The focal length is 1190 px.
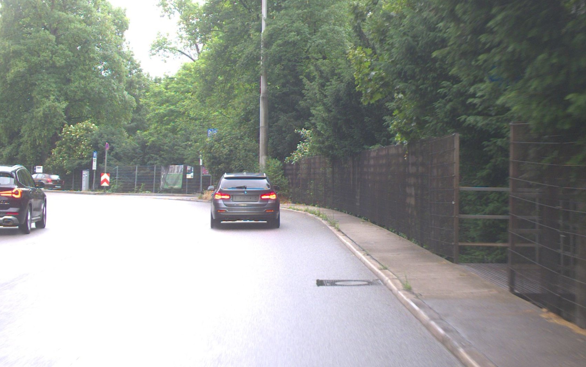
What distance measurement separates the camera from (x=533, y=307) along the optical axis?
12.1 metres

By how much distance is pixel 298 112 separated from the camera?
183ft

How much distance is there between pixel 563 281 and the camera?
11326 millimetres

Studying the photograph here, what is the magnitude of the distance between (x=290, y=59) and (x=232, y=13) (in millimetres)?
6177

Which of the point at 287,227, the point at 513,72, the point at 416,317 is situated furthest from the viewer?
the point at 287,227

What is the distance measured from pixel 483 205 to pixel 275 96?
34.6m

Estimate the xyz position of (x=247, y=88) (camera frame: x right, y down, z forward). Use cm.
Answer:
(-246, -507, 6387)

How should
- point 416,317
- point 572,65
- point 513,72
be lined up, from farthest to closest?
1. point 416,317
2. point 513,72
3. point 572,65

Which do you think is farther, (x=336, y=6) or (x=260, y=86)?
(x=260, y=86)

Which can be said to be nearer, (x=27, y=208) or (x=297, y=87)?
(x=27, y=208)

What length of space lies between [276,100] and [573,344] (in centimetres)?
4407

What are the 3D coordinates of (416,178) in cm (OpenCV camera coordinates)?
(245, -9, 2363)

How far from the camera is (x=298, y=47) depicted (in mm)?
51801

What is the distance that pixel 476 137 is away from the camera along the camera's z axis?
18.6 metres

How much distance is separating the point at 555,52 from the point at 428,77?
379 inches

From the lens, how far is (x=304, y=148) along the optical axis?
5329 centimetres

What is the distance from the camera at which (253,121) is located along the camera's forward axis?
192ft

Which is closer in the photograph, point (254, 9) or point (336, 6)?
point (336, 6)

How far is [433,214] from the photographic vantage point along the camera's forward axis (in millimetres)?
21012

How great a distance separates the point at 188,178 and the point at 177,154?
2066 millimetres

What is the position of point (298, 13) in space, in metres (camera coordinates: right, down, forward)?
(0.23, -7.54, 53.09)

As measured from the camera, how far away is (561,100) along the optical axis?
10.1 meters

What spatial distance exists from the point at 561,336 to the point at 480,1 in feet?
10.4
